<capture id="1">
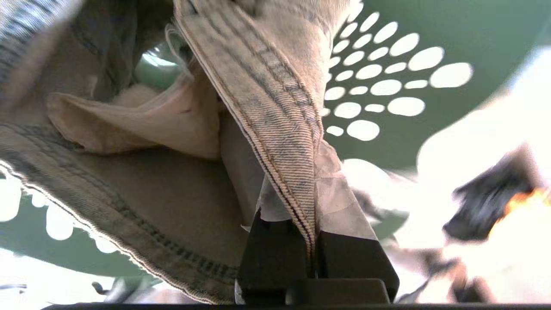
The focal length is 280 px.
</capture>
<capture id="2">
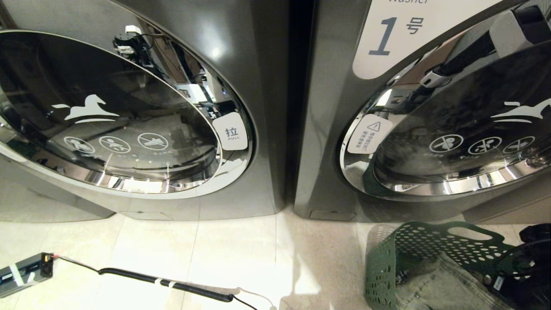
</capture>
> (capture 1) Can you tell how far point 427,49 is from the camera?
~24 cm
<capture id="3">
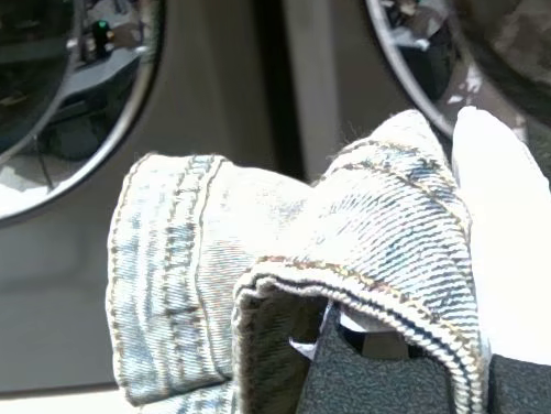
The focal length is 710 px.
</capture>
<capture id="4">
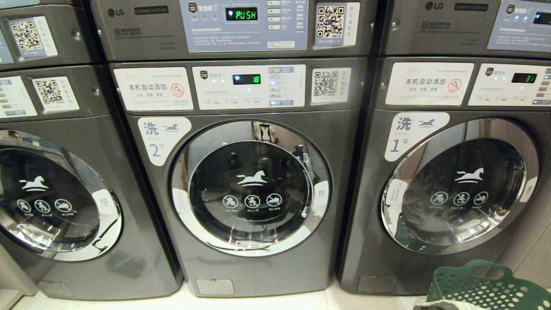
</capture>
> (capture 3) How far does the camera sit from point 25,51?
~66 cm
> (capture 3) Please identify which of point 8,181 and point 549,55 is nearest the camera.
point 549,55
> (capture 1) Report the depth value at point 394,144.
~23 cm
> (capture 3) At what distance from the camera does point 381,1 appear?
~57 cm
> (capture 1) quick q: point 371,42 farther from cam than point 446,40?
yes
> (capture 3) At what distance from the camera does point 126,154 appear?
~71 cm
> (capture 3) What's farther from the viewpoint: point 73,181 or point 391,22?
point 73,181
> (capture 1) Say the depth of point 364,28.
~29 cm
